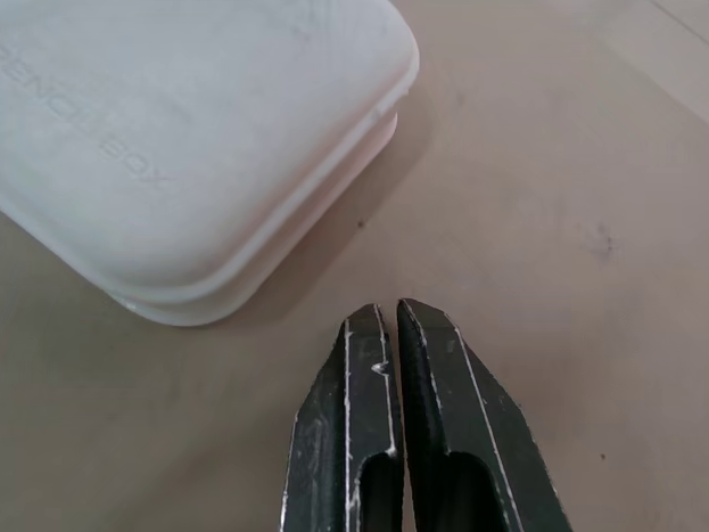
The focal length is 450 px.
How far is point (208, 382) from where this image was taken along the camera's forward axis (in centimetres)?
9.3

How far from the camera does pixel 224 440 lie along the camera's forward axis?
0.09 m

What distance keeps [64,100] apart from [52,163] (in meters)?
0.01

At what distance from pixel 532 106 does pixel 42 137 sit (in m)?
0.13

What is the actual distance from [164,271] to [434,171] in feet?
0.25

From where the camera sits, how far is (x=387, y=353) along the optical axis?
73 mm

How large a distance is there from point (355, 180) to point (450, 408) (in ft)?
0.23

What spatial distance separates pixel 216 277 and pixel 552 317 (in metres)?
0.08

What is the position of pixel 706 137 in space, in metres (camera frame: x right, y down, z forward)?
(0.115, -0.042, 0.147)

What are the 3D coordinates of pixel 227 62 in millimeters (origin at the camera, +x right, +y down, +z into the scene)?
(-26, -41, 89)

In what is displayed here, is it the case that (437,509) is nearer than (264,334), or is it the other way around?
(437,509)

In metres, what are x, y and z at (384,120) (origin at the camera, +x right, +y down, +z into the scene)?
(0.007, -0.033, 0.103)

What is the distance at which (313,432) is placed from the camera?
62mm

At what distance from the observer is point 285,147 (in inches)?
3.37

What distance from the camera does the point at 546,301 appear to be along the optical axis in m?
0.11

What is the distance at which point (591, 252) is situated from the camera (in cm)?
12.2

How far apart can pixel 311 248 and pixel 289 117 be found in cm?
3.3

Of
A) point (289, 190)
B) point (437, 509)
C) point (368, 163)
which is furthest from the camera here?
point (368, 163)

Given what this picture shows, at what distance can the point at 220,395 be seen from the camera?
0.303 ft

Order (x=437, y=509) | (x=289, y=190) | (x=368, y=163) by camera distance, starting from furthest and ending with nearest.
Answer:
(x=368, y=163)
(x=289, y=190)
(x=437, y=509)

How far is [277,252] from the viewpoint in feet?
0.32

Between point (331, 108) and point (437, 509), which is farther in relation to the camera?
point (331, 108)

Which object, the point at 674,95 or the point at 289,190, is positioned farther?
the point at 674,95
